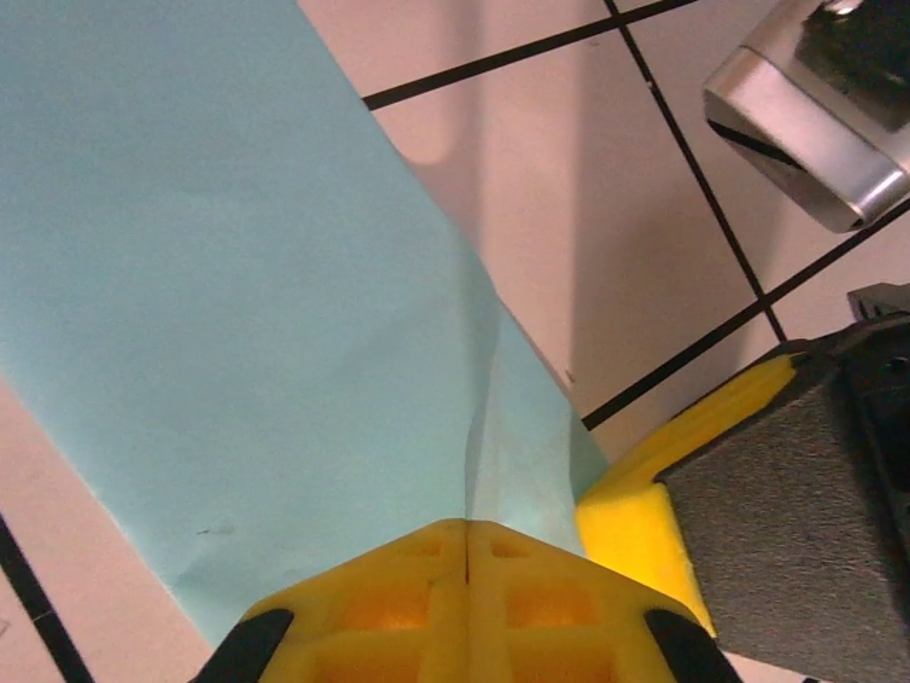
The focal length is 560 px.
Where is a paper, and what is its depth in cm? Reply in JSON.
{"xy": [273, 359], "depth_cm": 12.6}
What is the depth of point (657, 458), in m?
0.125
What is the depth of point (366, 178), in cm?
14.0
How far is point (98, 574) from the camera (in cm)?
10.9
